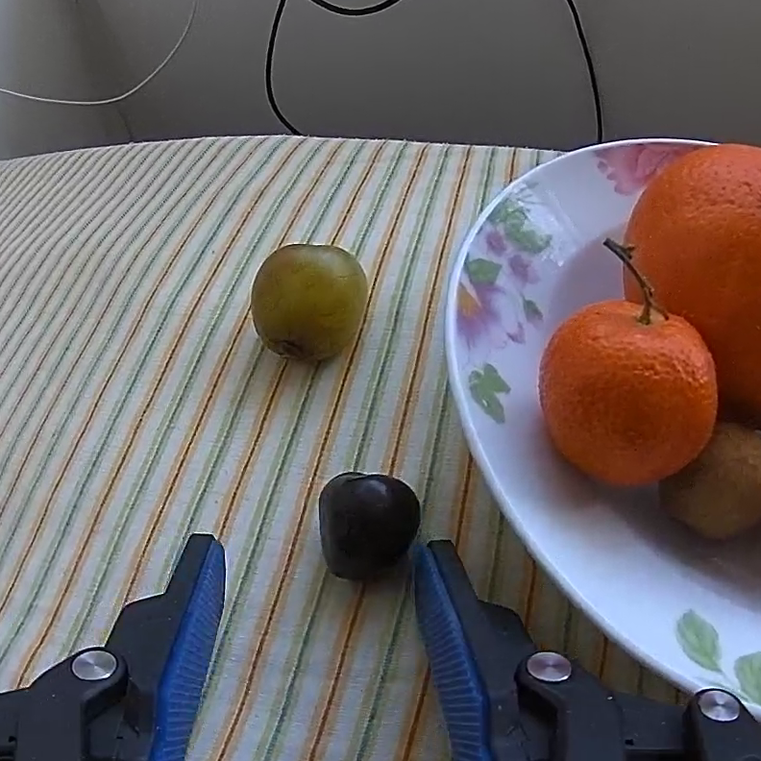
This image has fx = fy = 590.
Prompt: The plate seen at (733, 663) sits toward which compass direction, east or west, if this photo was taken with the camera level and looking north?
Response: East.

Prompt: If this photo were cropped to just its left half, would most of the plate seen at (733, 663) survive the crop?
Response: No.

